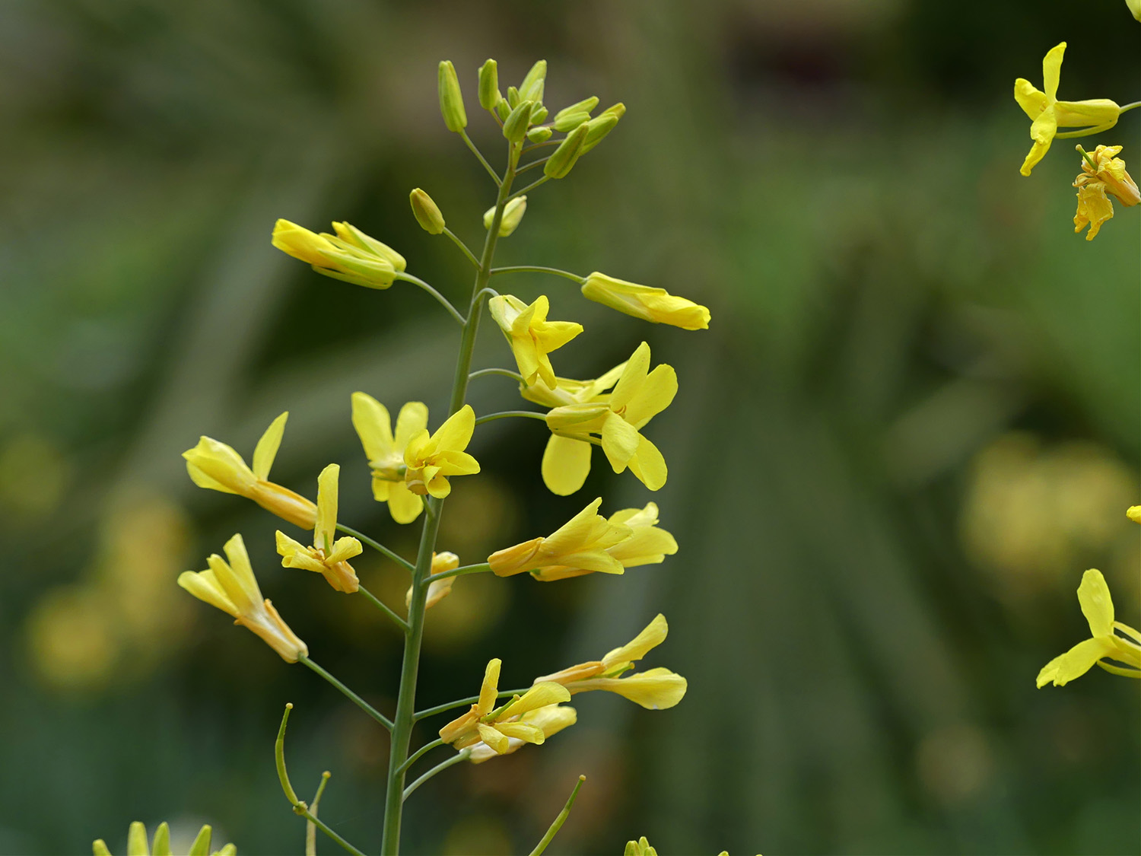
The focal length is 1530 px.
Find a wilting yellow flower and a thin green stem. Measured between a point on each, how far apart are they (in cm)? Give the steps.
Wilting yellow flower: at (622, 662), depth ≈ 20.1 cm
Thin green stem: at (348, 693), depth ≈ 18.9 cm
Gap in the image plane ≈ 3.4 cm
Depth gap = 20.1 - 18.9 = 1.2 cm
Straight-line distance = √(gap in the image plane² + depth gap²) = √(3.4² + 1.2²) = 3.6 cm
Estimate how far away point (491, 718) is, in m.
0.18
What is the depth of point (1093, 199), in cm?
18.7
